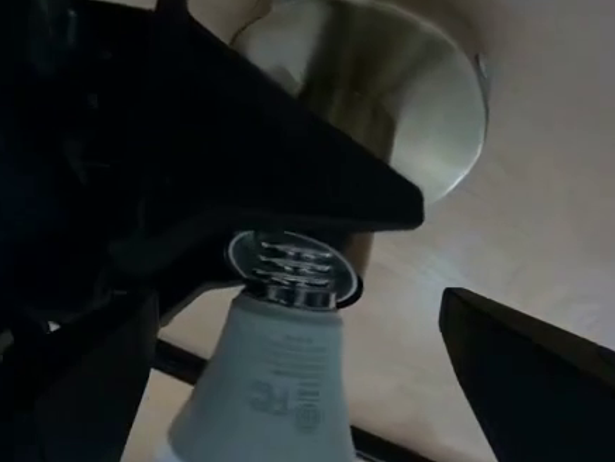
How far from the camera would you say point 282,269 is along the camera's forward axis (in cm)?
12.3

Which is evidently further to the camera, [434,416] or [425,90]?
[434,416]

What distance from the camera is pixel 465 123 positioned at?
0.17 meters

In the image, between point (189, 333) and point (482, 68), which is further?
point (189, 333)

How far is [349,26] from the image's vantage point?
15.0 cm

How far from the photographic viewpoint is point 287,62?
0.16 m

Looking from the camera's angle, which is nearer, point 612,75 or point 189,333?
point 612,75

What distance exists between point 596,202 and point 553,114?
4.4 cm

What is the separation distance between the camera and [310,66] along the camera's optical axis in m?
0.16

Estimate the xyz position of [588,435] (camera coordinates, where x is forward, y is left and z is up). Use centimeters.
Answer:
(7.1, -4.1, -3.0)

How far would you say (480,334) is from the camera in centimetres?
9.6

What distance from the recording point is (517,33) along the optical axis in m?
0.15

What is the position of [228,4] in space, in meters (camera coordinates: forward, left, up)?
(0.165, 0.029, 0.083)

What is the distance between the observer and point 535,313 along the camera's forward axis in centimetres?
23.8

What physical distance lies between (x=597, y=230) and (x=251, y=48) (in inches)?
6.14

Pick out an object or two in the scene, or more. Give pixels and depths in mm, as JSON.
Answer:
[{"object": "brass-toned socket disc", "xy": [404, 69], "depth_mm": 157}]

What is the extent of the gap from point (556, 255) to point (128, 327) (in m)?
0.19

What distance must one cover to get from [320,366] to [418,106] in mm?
97
